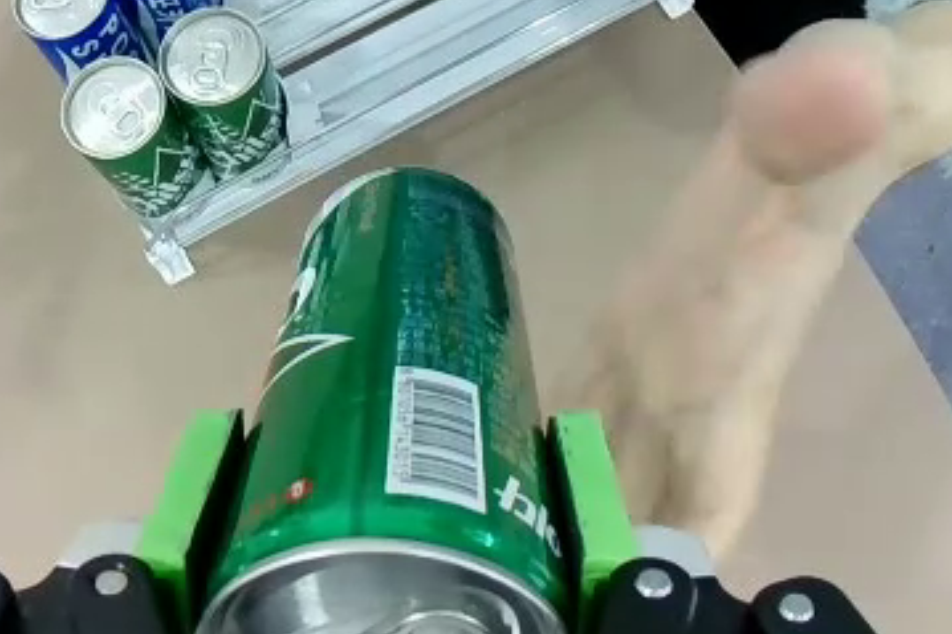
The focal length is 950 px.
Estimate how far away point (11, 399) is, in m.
0.54
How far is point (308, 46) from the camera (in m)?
0.59
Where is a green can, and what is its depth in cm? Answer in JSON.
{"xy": [120, 120], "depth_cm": 43.8}
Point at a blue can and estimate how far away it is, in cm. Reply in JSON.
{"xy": [67, 9], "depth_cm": 45.6}
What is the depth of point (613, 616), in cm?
9.7
